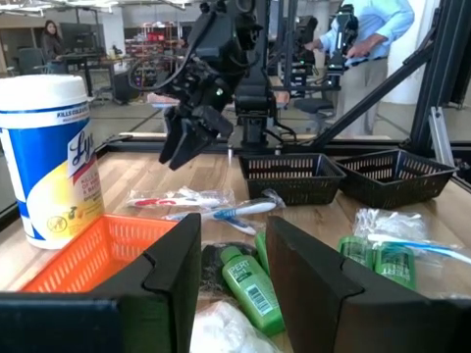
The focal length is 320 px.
(1) Camera-to-green bottle near (245, 276) range?
Solution: ~31.4 centimeters.
(2) Camera-to-orange tray near (103, 249) range?
Solution: ~37.5 centimeters.
(3) Wrist camera view: which way, up or down, to aim the gripper at the green bottle near (245, 276)?
Solution: Down.
